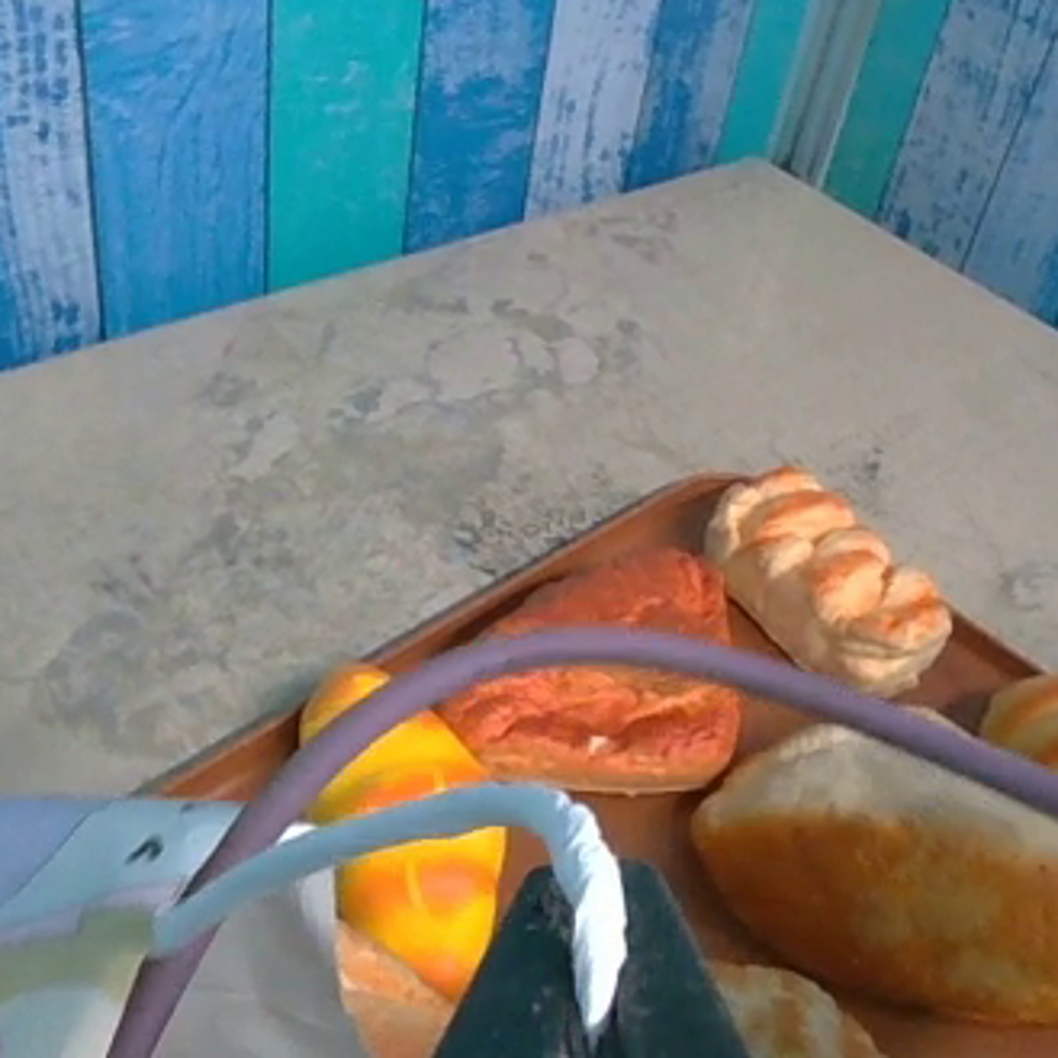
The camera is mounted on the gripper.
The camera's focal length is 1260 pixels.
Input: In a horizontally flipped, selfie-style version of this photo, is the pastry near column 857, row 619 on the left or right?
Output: left
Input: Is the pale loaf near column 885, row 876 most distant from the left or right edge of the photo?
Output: left
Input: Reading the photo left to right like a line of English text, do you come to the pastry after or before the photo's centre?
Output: after
